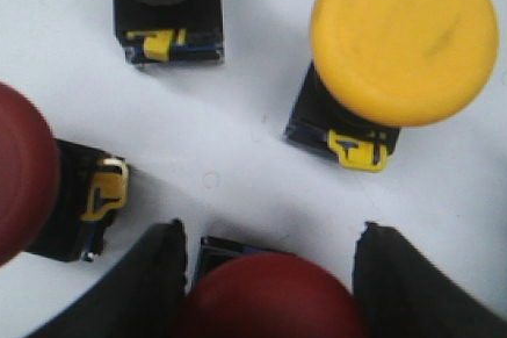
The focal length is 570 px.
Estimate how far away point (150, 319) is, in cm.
10.0
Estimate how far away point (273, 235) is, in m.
0.177
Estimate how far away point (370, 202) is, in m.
0.181
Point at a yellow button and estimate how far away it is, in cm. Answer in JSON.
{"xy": [405, 36], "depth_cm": 11.2}
